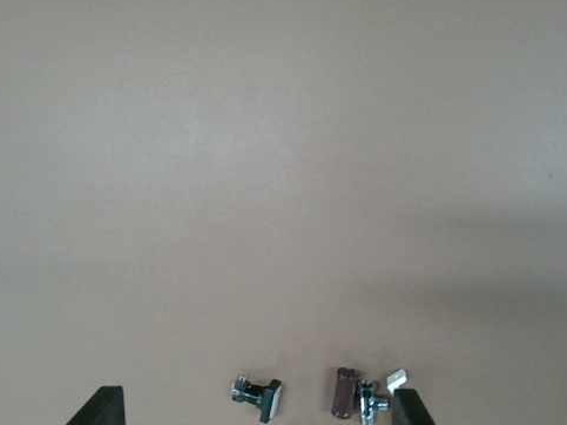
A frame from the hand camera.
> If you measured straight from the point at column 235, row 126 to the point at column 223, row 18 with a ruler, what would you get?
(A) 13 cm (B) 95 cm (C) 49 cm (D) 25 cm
A
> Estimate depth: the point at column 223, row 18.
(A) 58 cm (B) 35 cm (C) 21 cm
A
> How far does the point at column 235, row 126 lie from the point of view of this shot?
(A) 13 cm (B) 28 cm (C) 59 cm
C
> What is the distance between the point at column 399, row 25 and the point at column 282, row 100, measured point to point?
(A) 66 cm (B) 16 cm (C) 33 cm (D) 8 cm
B
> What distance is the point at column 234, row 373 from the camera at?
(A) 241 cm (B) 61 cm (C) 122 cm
B
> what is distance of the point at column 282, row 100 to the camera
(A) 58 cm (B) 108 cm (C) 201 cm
A
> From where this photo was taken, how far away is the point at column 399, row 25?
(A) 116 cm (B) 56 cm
B
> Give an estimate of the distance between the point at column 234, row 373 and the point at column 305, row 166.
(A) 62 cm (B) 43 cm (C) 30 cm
C
